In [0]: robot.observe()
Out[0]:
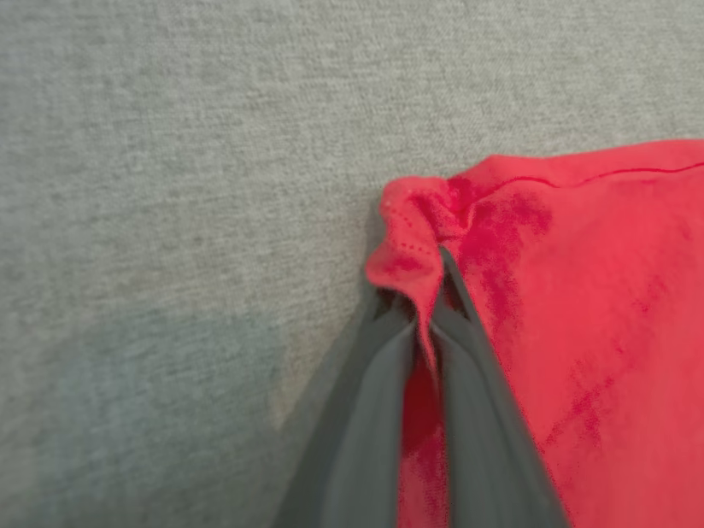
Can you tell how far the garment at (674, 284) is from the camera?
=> 4.4 inches, roughly.
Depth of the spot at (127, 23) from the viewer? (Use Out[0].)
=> Roughly 3.6 inches from the viewpoint.
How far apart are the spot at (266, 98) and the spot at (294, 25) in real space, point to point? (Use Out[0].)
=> Roughly 0.9 inches.
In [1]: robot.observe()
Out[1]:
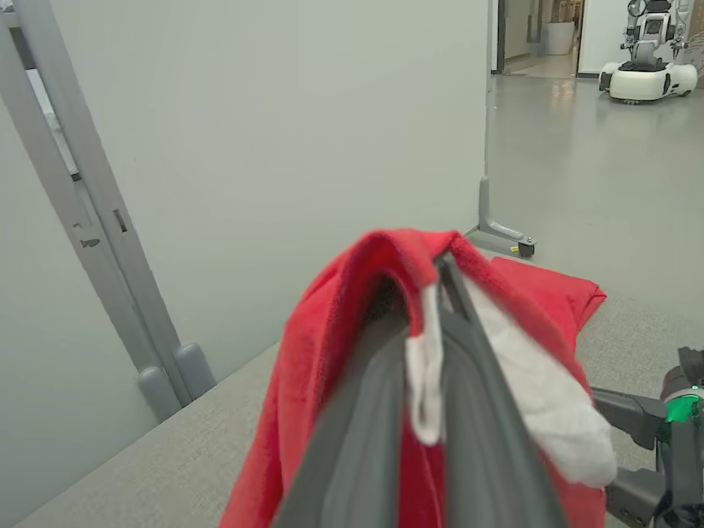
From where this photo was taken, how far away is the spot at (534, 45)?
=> About 160.3 inches from the camera.
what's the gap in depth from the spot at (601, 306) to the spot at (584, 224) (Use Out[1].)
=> Depth difference is 39.3 inches.
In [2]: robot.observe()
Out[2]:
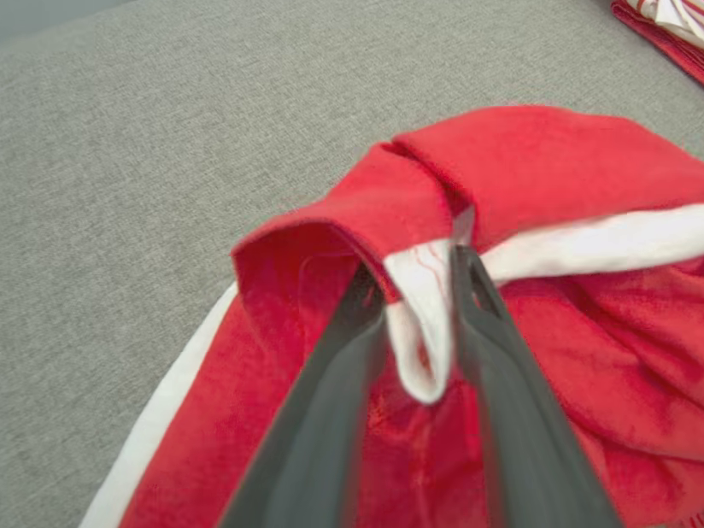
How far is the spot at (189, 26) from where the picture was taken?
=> That's 8.8 inches.
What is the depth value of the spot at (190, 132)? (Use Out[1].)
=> 24.8 inches.
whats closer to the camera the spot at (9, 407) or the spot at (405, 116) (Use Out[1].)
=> That's the spot at (9, 407).
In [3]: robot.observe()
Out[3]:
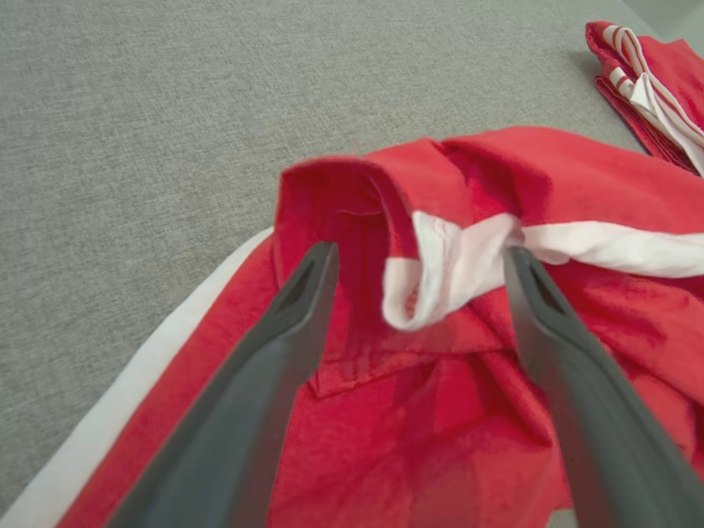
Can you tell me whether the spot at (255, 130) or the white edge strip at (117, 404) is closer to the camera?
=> The closer one is the white edge strip at (117, 404).
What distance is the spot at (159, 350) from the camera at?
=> About 5.3 inches from the camera.
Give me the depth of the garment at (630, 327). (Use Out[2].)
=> Roughly 4.2 inches.
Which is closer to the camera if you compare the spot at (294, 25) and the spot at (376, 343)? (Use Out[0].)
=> The spot at (376, 343) is nearer.
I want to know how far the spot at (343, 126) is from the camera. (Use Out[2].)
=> 7.4 inches.
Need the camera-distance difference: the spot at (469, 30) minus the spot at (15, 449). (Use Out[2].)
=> Around 3.5 inches, I think.
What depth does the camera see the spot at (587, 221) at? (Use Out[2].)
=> About 3.9 inches.
